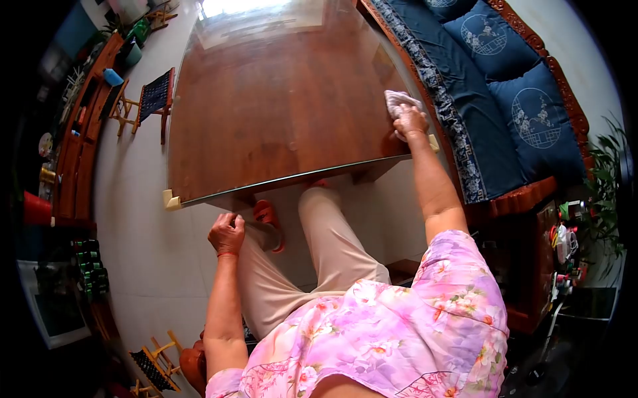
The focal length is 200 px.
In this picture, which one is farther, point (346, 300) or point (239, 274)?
point (239, 274)

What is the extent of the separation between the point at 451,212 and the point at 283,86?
21.13 inches

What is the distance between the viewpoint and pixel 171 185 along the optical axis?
455 millimetres

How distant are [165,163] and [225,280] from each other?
1.248 ft

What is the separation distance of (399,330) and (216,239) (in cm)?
41.4

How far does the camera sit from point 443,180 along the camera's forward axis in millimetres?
348

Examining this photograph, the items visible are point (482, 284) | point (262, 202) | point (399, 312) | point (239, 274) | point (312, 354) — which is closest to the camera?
point (482, 284)

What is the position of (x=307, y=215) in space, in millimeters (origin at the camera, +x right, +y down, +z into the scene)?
(-36, 45, 503)

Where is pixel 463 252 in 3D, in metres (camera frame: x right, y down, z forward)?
(0.197, 0.077, 0.229)

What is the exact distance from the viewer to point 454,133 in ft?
2.342

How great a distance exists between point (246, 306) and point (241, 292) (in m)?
0.039

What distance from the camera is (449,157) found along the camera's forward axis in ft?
2.801

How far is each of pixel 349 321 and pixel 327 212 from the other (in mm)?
272

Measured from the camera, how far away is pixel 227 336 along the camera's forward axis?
273 millimetres

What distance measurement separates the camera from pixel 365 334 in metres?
0.229

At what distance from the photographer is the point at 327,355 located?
21.2 cm

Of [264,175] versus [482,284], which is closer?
[482,284]

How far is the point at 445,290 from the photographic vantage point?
7.84 inches

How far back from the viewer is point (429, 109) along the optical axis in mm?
935

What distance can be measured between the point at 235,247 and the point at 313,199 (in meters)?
0.221

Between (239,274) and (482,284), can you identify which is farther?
(239,274)

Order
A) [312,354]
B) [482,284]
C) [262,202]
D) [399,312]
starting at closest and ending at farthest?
1. [482,284]
2. [312,354]
3. [399,312]
4. [262,202]

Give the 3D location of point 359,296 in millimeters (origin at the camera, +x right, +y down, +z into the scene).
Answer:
(70, 190, 354)
